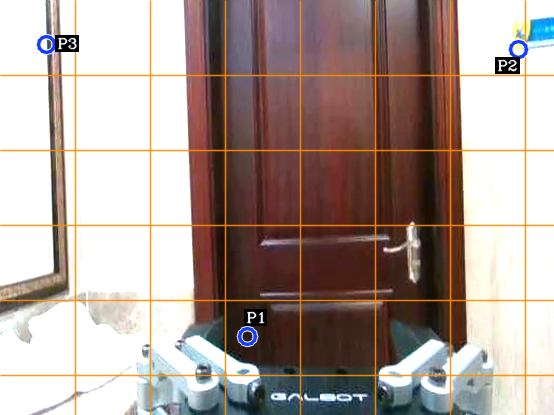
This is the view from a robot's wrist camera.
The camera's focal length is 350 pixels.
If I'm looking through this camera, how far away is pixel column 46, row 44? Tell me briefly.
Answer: 104.2 cm from the camera.
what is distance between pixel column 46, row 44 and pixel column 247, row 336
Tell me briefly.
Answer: Straight line: 89.6 cm.
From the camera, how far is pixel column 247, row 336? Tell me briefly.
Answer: Somewhere near 118.3 cm.
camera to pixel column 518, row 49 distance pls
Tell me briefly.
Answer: Depth: 97.7 cm.
